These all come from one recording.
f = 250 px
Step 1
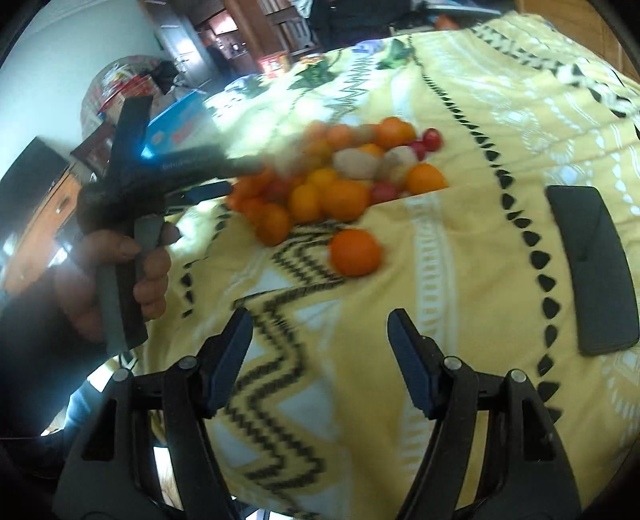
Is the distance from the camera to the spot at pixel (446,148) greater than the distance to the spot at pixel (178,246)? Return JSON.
{"estimate": false}
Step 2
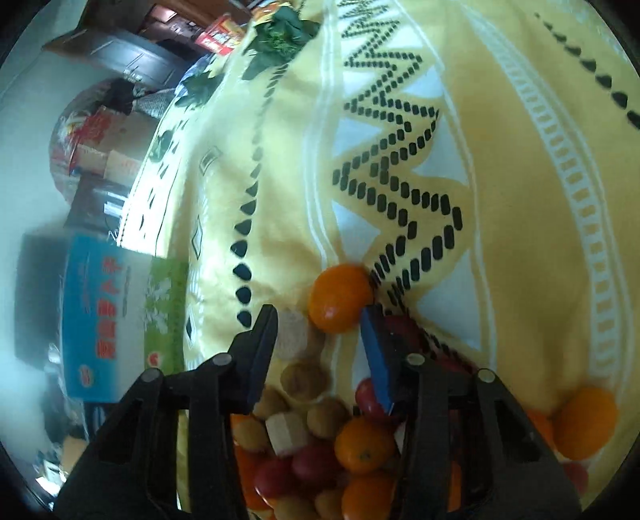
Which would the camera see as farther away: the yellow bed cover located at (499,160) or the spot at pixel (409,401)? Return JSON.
{"estimate": "yellow bed cover located at (499,160)"}
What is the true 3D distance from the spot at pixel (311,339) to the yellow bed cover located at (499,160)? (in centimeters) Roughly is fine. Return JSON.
{"estimate_cm": 14}
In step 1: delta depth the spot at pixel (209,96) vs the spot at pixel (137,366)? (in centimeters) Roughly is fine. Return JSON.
{"estimate_cm": 163}
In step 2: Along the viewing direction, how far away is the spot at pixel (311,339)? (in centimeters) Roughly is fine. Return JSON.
{"estimate_cm": 14}
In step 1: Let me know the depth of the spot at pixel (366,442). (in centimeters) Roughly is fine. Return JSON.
{"estimate_cm": 10}
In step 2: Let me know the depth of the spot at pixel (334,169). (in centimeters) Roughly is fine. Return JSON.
{"estimate_cm": 14}
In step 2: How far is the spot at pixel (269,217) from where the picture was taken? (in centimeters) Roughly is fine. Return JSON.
{"estimate_cm": 18}
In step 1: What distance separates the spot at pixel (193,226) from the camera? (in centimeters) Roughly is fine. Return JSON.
{"estimate_cm": 30}
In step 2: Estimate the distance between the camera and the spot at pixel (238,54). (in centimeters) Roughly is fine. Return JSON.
{"estimate_cm": 43}
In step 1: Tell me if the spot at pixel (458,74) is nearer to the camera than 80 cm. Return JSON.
{"estimate": true}
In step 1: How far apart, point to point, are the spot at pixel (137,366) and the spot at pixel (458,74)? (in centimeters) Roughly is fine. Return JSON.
{"estimate_cm": 74}
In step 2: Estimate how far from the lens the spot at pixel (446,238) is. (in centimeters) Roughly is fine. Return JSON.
{"estimate_cm": 10}
